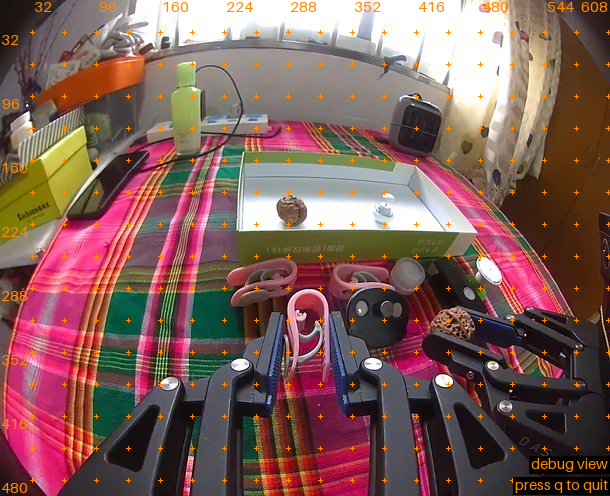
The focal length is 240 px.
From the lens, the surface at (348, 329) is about 14.2 centimeters away.
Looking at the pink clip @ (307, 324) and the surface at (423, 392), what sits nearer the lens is the surface at (423, 392).
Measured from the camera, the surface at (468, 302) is 15.6 centimeters away.
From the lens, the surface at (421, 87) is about 52.9 centimeters away.
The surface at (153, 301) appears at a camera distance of 14.6 centimeters.
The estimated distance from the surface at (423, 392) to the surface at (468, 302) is 13.0 centimeters.
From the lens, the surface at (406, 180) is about 31.1 centimeters away.
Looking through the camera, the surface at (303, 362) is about 11.3 centimeters away.
